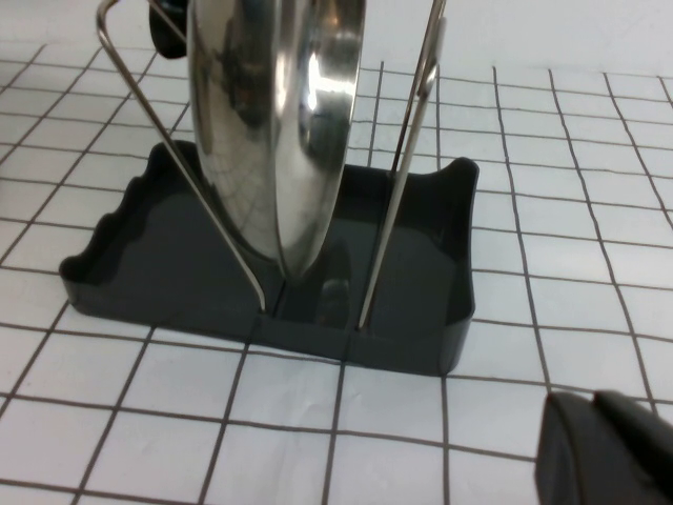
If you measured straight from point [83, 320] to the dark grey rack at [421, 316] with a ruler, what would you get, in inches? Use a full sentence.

From point [83, 320] to the dark grey rack at [421, 316] it is 7.3 in.

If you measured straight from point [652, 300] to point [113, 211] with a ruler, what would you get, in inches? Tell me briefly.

From point [652, 300] to point [113, 211] it is 13.3 in.

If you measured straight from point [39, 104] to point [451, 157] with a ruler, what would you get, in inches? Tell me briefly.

From point [39, 104] to point [451, 157] it is 12.3 in.

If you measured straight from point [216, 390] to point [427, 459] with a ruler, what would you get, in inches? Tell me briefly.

From point [216, 390] to point [427, 459] it is 4.2 in.

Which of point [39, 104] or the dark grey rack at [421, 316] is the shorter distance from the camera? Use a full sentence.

Depth-wise, of point [39, 104] and the dark grey rack at [421, 316], the nearer is the dark grey rack at [421, 316].

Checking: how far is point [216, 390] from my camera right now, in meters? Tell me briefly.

Point [216, 390] appears at a camera distance of 0.313 m.

